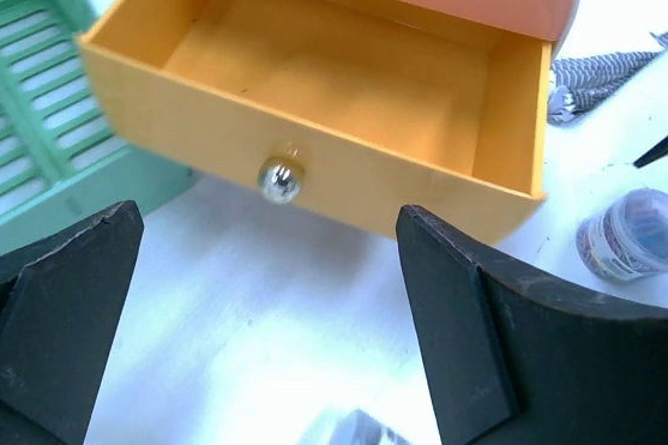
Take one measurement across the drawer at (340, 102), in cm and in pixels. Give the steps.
Physical size ≈ 21.6 cm
Endpoints: (88, 32), (541, 159)
Apparent size = sqrt((541 - 88)^2 + (159 - 32)^2) = 470 px
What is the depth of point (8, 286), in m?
0.08
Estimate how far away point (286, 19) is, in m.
0.33
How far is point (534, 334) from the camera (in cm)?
6.8
